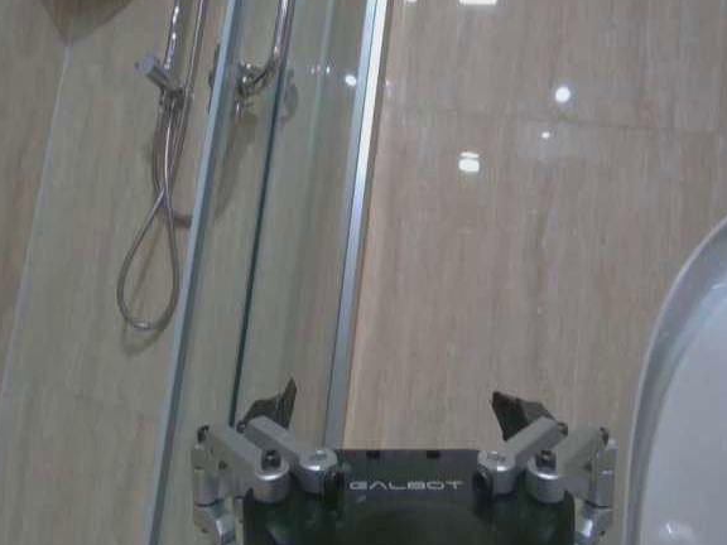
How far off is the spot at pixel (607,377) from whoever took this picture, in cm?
~72.0cm.

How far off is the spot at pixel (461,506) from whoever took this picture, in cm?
~11.3cm.

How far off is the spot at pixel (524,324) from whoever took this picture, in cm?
~76.4cm.

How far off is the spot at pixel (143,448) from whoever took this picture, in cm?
~92.8cm.

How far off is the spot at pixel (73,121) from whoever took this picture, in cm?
~114.9cm.

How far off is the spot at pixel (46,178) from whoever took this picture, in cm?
~114.1cm.

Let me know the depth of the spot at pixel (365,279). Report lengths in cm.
~84.5cm.

